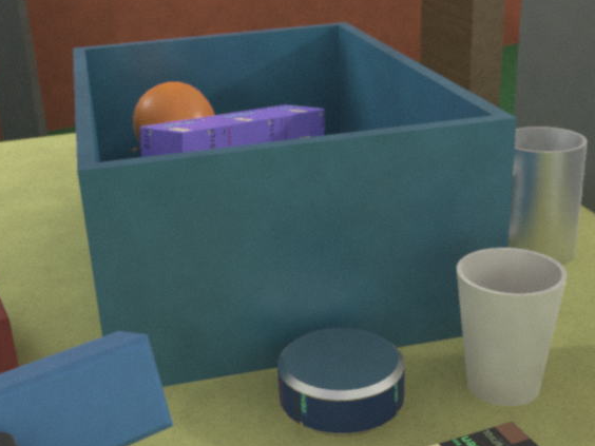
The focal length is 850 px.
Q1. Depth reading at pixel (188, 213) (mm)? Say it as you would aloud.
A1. five hundred fifty-eight millimetres

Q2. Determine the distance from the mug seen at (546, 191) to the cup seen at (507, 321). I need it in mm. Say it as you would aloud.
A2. two hundred twenty-one millimetres

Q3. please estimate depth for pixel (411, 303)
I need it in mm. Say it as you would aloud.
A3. six hundred twenty-nine millimetres

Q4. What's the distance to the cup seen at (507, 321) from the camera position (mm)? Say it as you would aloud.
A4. five hundred thirty-six millimetres

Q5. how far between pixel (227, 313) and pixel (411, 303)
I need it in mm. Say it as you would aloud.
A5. one hundred thirty-nine millimetres

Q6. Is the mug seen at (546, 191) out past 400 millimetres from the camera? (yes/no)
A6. yes

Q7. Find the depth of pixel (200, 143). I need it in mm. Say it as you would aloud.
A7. six hundred seventy-four millimetres

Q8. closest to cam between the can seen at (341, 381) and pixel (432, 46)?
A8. the can seen at (341, 381)

